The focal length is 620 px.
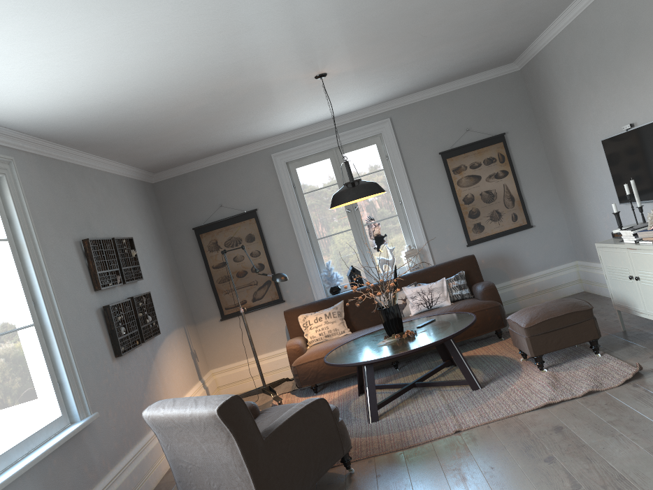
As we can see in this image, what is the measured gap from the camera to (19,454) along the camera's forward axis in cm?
337

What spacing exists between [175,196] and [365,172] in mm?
2237

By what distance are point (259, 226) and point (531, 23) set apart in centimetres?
358

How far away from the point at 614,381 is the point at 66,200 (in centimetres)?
416

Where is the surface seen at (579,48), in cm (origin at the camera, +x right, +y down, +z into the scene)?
(225, -175, 550)

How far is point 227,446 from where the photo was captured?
3277mm

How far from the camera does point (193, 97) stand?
4.63m

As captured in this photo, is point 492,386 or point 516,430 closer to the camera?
point 516,430

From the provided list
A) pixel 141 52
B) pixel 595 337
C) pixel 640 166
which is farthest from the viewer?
pixel 640 166

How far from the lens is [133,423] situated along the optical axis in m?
4.81

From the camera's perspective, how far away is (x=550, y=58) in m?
6.18

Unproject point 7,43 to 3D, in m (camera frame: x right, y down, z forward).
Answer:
(-1.48, -0.93, 2.88)

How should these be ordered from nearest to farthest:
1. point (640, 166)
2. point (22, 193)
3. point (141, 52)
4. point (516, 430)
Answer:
1. point (141, 52)
2. point (516, 430)
3. point (22, 193)
4. point (640, 166)

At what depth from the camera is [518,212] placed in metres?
7.12

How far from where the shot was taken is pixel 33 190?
4.34 m

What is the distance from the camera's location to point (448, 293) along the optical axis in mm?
6309

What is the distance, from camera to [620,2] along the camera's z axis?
462cm

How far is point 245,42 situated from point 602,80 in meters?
3.20

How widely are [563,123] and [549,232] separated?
1363 mm

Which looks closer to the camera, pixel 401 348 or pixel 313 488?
pixel 313 488

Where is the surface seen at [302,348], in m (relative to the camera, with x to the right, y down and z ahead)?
(-0.24, 1.02, 6.14)

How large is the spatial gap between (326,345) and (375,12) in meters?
3.26

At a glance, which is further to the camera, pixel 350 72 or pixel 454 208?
pixel 454 208
